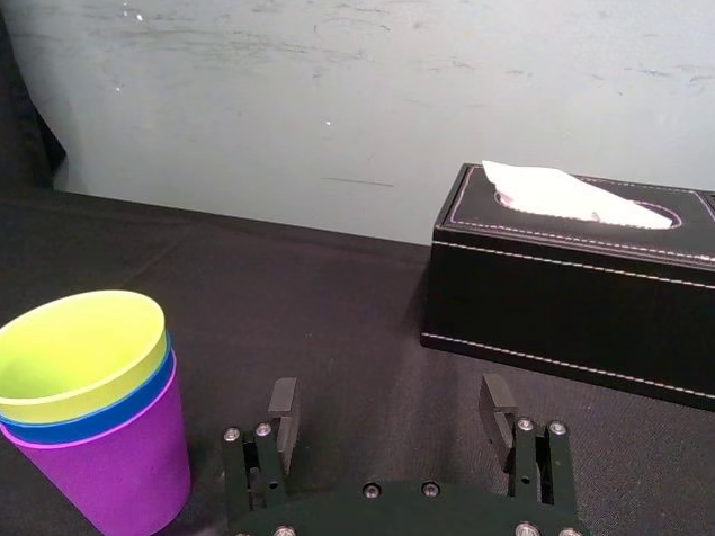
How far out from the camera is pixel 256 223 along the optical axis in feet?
1.580

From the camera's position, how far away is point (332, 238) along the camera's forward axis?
45.6 centimetres

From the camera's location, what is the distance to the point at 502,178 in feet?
0.974

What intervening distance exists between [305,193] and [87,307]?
0.589 metres

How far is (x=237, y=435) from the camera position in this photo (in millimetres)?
154

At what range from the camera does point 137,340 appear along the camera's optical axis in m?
0.198

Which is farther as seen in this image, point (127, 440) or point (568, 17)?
point (568, 17)

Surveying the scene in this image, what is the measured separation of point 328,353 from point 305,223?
1.666 ft

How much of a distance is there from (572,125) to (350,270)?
38.5 centimetres

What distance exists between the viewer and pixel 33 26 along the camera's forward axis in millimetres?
785

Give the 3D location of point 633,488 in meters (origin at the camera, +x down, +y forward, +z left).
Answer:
(0.113, 0.223, -0.142)

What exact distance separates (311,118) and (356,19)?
15.5 centimetres

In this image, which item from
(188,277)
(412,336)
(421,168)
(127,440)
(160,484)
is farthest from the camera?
(421,168)

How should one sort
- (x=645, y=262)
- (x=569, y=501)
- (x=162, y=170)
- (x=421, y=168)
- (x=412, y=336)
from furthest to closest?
1. (x=162, y=170)
2. (x=421, y=168)
3. (x=412, y=336)
4. (x=645, y=262)
5. (x=569, y=501)

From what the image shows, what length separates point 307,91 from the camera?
26.48 inches

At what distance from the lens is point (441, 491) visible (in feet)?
0.405

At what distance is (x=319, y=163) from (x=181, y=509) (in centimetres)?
58.9

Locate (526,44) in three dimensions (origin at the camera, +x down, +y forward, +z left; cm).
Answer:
(-27.8, 54.9, -21.0)

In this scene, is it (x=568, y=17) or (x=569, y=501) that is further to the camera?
(x=568, y=17)

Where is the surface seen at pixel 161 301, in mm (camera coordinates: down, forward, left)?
(27, 364, 161)

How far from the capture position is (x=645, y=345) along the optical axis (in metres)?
0.258

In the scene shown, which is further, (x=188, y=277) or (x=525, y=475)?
(x=188, y=277)

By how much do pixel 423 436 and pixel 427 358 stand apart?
0.065 meters
